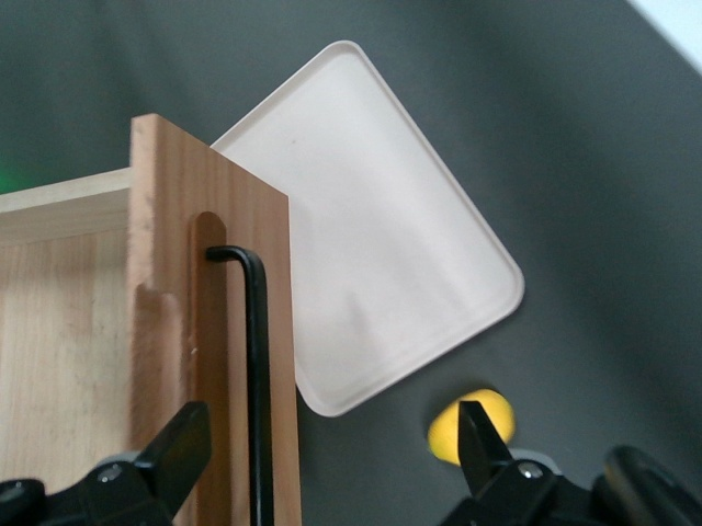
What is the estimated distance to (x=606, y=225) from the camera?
1.290 ft

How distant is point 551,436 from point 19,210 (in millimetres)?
457

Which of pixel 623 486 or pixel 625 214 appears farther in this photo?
pixel 625 214

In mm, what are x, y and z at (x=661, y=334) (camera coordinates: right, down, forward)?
(269, 63, 368)

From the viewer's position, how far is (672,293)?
1.209 ft

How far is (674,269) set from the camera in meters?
0.370

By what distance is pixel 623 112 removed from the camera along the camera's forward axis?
40.0cm

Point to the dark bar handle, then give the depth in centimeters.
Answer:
(256,373), 17.1 centimeters

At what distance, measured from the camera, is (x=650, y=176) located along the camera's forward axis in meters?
0.385

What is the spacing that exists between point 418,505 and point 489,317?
20.3 centimetres

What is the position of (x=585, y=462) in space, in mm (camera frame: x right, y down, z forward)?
(206, 180, 377)

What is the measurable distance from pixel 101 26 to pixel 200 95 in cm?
26.4

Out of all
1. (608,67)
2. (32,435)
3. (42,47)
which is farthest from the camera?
(42,47)

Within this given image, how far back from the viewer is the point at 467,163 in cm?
44.6

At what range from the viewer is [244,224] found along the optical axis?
225 mm

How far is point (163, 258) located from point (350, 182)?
34.2 cm

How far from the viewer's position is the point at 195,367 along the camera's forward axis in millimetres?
168

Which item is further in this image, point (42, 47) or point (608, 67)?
point (42, 47)
